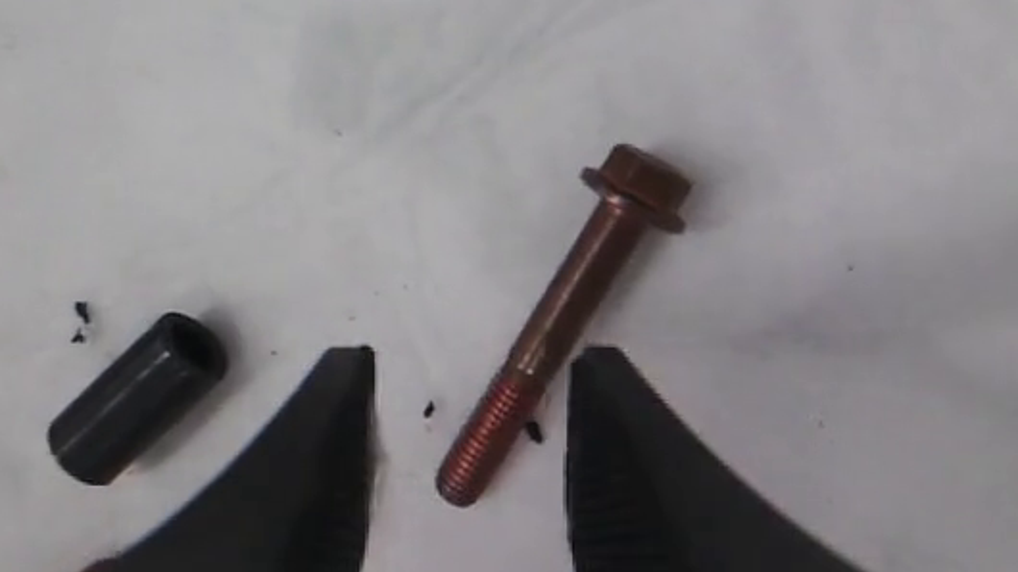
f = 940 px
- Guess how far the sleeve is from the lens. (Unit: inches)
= 7
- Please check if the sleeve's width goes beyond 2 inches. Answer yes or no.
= no
